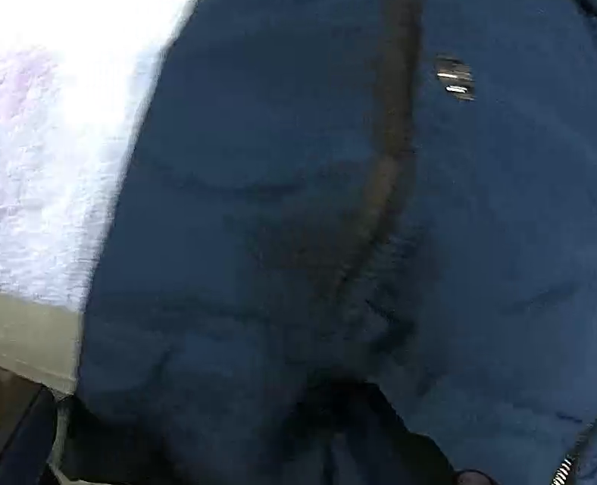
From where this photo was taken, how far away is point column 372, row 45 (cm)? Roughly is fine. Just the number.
12
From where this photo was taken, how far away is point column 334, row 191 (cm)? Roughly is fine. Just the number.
11
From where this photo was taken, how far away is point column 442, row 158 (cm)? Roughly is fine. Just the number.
13
